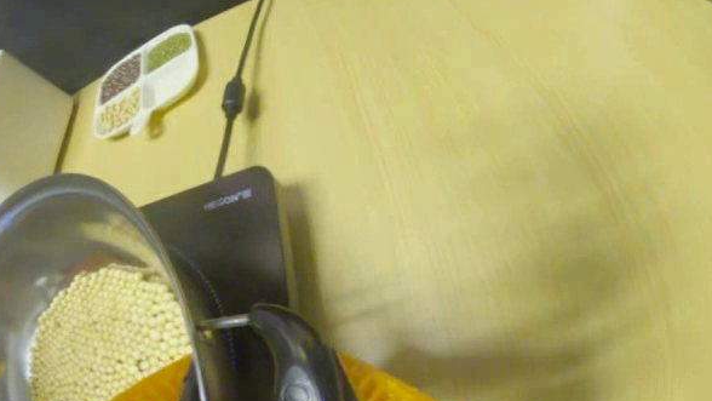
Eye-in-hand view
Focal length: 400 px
Guess how far the spot at (141, 271) is from the lens. Measure in cm. Just the number.
Answer:
20.4
camera to the spot at (567, 80) distance pls
Measure in cm. Just the number.
Answer:
26.8
How much distance lies between the spot at (241, 167) and the spot at (567, 80), point to point (cm)? Just the number.
Answer:
28.3
The spot at (477, 391) vs the spot at (241, 167), which is nearer the lens?
Answer:
spot at (477, 391)
If I'm looking through this camera, how far away is the spot at (292, 233) (cm)? Just the number.
Answer:
27.1
What's the camera depth reading for the spot at (400, 258) (cm)? Just the number.
Answer:
24.4
What is the direct line distance between the spot at (477, 391) and the spot at (292, 233) (cm)? Just the number.
Answer:
17.2
